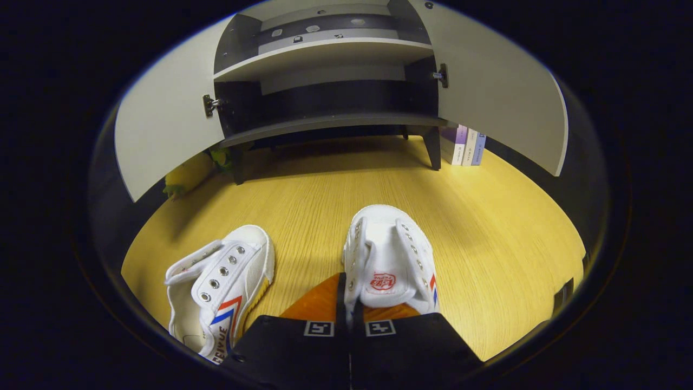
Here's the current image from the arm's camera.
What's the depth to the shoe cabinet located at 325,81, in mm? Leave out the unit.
451
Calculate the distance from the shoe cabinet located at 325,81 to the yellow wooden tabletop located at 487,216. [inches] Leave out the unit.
24.1
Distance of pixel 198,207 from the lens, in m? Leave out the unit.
0.314
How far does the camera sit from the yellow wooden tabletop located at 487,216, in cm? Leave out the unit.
22.2
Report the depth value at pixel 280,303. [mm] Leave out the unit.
148
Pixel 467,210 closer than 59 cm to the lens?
yes
